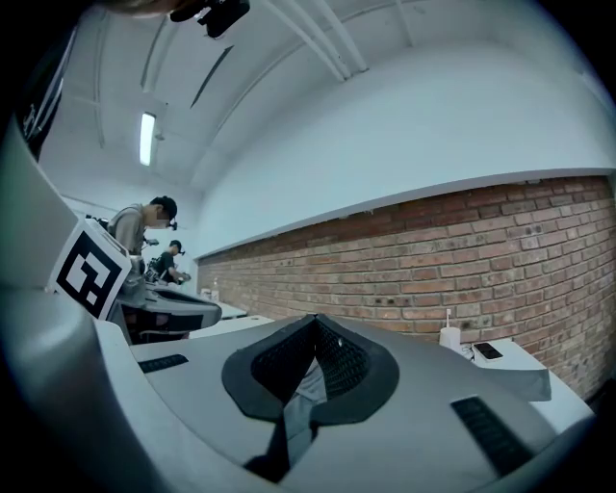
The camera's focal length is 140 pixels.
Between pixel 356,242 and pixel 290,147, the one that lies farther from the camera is pixel 290,147.
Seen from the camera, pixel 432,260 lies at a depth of 54.3 cm.
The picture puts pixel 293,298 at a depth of 96.5 cm.
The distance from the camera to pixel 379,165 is 61.9 cm.
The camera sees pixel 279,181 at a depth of 107.1 cm.
